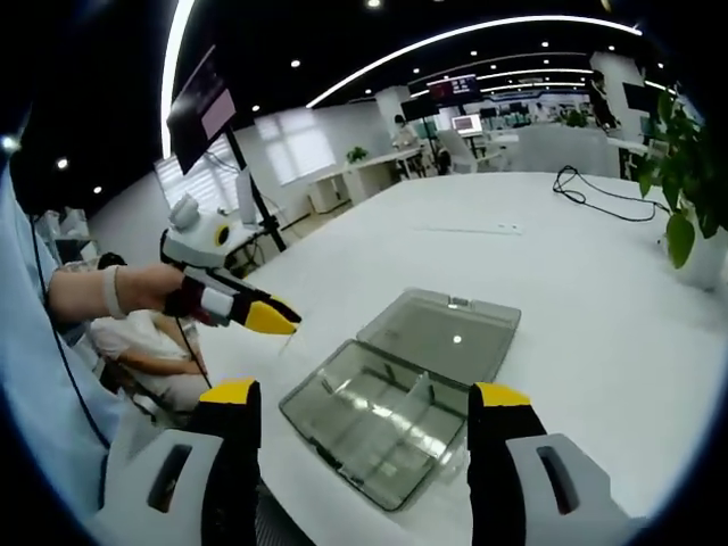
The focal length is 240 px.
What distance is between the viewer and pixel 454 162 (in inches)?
78.96

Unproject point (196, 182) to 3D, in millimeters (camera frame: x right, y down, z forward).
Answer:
(-3237, -1839, 3522)

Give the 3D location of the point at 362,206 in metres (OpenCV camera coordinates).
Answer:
(-0.012, -0.313, 1.017)

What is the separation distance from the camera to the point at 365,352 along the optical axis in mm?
260

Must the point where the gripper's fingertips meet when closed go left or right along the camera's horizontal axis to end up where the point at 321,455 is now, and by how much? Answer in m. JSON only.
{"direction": "left", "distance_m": 0.041}

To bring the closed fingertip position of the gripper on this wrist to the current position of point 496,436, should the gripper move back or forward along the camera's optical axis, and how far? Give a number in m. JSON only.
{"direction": "back", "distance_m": 0.041}

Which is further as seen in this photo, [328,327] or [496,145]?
[496,145]

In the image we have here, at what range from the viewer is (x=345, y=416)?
22.9 cm

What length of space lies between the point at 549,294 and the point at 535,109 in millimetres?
6316

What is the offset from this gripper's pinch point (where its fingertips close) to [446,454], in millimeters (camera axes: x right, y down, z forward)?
(53, 62, 3)

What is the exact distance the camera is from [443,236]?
517 millimetres

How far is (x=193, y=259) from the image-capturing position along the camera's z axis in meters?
0.207

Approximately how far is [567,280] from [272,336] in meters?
0.502

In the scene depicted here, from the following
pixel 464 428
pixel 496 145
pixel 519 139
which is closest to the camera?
pixel 464 428

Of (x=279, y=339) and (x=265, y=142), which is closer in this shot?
(x=279, y=339)

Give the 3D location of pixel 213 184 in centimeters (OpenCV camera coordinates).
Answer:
(-292.1, -180.3, 372.2)

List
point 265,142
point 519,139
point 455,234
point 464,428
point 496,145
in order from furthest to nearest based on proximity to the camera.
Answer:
point 265,142
point 496,145
point 519,139
point 455,234
point 464,428

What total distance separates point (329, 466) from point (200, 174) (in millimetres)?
5079

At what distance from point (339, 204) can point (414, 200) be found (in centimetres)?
422.8

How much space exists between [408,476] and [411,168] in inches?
167.77

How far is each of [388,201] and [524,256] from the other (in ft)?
2.214

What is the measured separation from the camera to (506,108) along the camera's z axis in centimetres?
399.0

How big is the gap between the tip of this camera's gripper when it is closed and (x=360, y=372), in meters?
0.162

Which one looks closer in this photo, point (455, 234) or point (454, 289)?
point (454, 289)

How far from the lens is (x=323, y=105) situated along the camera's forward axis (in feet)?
14.887

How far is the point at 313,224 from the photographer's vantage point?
419.9 centimetres

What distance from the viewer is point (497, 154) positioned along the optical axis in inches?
72.80
